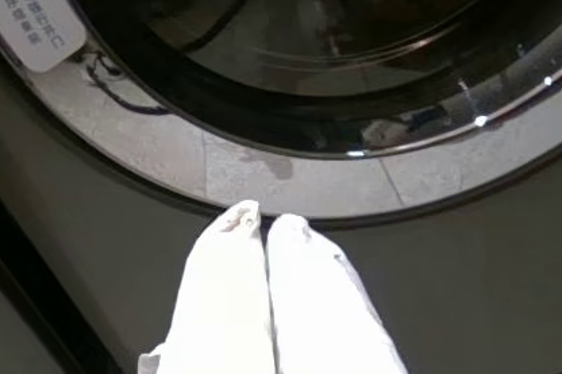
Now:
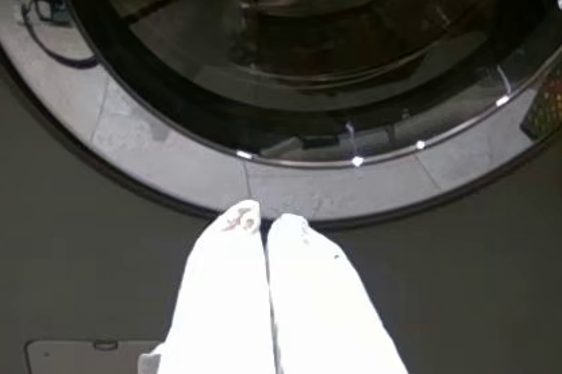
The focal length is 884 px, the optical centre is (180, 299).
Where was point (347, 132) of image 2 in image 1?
[461, 92]
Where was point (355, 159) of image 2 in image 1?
[478, 119]
